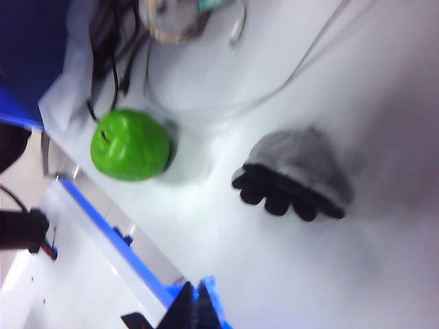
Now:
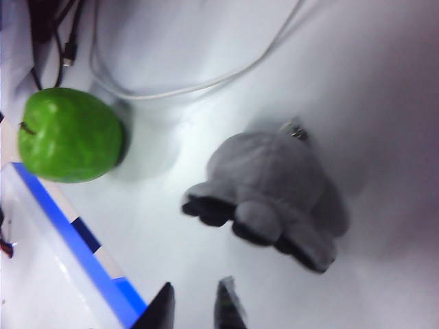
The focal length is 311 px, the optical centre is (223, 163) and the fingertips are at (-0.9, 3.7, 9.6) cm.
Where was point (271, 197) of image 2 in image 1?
[300, 166]
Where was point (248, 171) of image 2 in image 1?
[283, 151]
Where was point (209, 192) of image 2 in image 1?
[258, 163]
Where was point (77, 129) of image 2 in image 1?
[143, 137]
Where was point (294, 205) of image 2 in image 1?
[317, 173]
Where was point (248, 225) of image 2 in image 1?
[285, 185]
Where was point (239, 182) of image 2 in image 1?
[277, 158]
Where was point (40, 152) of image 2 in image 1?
[112, 155]
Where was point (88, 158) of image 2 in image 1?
[148, 160]
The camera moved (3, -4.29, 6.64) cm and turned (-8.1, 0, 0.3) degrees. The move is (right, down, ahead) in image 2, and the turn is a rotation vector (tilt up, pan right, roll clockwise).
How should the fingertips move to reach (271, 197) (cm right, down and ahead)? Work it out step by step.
In image 1: (300, 166)
Lens distortion: small
Without the rotation = (300, 166) rotated by (8.1, 0, -0.3) degrees = (301, 121)
Parallax in y = 121 - 197 = -76 px
Pixels from centre = 121 - 163 = -42 px
Depth = (focal length * move down - pixels from centre * move ahead) / parallax = (311 * (-4.29) - (-42) * 6.64) / (-76) = (-1334.19 - (-278.88)) / (-76) = -1055.31 / (-76) = 13.9 cm
Right of the camera = (x - centre x) * depth / focal length = (271 - 223) * 13.9 / 311 = 2.1 cm
Down from the camera = (y - centre y) * depth / focal length = (197 - 163) * 13.9 / 311 = 1.5 cm
From the fingertips = (right, down, depth) - fingertips = (2.1, 1.5, 13.9) - (-0.9, 3.7, 9.6) = (3.0, -2.2, 4.3) cm
Is that point where the fingertips would close? no
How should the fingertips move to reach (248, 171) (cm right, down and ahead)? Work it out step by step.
In image 1: (283, 151)
Lens distortion: small
Without the rotation = (283, 151) rotated by (8.1, 0, -0.3) degrees = (284, 106)
Parallax in y = 106 - 171 = -65 px
Pixels from centre = 106 - 163 = -57 px
Depth = (focal length * move down - pixels from centre * move ahead) / parallax = (311 * (-4.29) - (-57) * 6.64) / (-65) = (-1334.19 - (-378.48)) / (-65) = -955.71 / (-65) = 14.7 cm
Right of the camera = (x - centre x) * depth / focal length = (248 - 223) * 14.7 / 311 = 1.2 cm
Down from the camera = (y - centre y) * depth / focal length = (171 - 163) * 14.7 / 311 = 0.4 cm
From the fingertips = (right, down, depth) - fingertips = (1.2, 0.4, 14.7) - (-0.9, 3.7, 9.6) = (2.1, -3.3, 5.1) cm
Is that point where the fingertips would close? no
